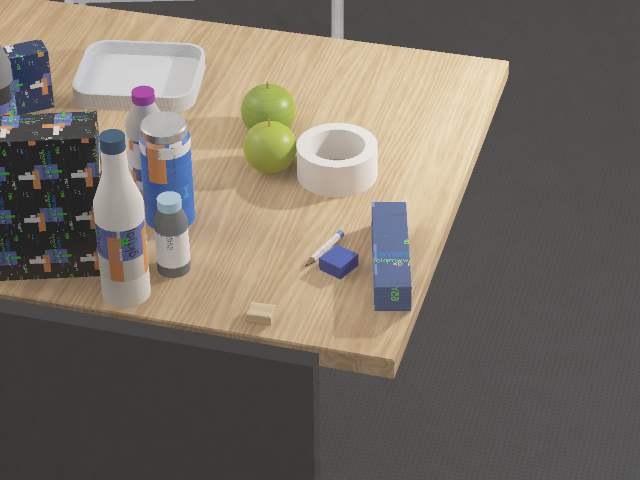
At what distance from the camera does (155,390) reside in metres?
1.700

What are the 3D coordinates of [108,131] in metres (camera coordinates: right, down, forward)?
(-0.247, -0.127, 2.075)

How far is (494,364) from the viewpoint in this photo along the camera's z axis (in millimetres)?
3298

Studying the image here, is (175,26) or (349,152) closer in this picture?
(349,152)

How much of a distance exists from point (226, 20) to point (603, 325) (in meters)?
1.425

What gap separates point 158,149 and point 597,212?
1.659 meters

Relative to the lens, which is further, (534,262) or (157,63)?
(534,262)

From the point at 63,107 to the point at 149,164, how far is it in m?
0.362

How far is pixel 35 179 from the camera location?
84.22 inches

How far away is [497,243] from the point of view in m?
3.604

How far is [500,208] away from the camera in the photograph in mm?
3703

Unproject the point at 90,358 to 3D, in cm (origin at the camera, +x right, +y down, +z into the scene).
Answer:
(-21.9, 11.3, 169.9)

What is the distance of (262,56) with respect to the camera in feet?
8.755

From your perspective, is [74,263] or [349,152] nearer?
[74,263]

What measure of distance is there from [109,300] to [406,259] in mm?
369

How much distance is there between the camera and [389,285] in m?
2.150

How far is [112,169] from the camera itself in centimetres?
207.7
